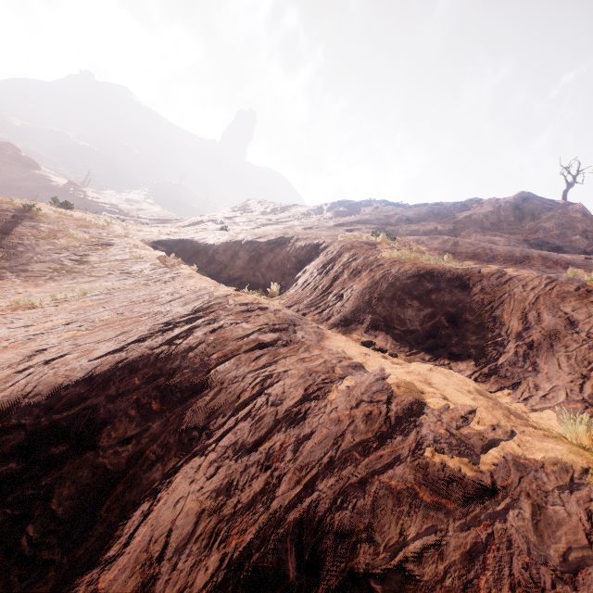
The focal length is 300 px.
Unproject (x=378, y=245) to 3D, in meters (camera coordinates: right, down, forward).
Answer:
(3.44, -2.16, 12.45)

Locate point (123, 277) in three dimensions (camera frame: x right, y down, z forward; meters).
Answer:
(-6.39, -0.70, 10.96)

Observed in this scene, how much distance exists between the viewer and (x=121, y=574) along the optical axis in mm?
2396

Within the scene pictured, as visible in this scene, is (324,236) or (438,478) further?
(324,236)

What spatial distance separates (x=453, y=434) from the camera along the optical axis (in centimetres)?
259

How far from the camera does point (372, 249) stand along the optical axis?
11195 mm

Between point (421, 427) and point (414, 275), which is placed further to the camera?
point (414, 275)

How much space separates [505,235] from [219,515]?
1037 inches

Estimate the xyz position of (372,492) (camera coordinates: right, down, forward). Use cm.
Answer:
(58, 149, 226)

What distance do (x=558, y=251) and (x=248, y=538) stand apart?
2553 centimetres

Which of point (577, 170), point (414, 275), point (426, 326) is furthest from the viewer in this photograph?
point (577, 170)

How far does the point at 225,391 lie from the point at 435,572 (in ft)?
8.21

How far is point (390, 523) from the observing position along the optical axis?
2098mm

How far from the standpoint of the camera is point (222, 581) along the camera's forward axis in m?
2.12

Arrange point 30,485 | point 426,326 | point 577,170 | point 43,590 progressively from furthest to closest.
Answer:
point 577,170 → point 426,326 → point 30,485 → point 43,590

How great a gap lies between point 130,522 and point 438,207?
116 ft

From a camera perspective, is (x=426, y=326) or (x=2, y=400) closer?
(x=2, y=400)

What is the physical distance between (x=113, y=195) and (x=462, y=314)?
279 ft

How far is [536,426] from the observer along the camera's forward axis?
2.97 m

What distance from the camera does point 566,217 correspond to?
23109 mm

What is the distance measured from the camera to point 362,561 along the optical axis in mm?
1969

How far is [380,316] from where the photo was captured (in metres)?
7.78

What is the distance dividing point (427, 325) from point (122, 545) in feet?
22.9
